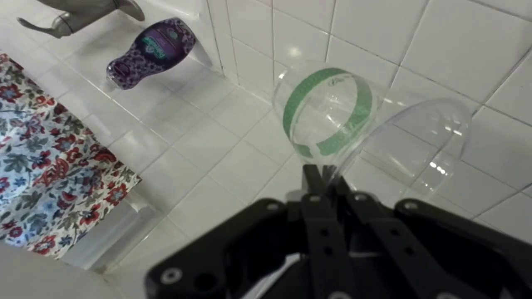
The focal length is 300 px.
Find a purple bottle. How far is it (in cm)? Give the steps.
Pixel: (153, 52)
Edge pixels: (109, 81), (188, 28)
Size in pixels = √((188 − 109)² + (81 − 28)²) = 95 px
Real size ≈ 22.3 cm
Distance = focal length × real size / size in pixels = 300 × 22.3 / 95 = 70.4 cm
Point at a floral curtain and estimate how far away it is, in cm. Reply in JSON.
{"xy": [53, 174], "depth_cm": 56.9}
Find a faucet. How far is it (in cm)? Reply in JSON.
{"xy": [81, 20], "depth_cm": 85.7}
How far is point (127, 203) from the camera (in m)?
0.58
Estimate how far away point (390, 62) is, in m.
0.43
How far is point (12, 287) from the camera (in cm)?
31.7
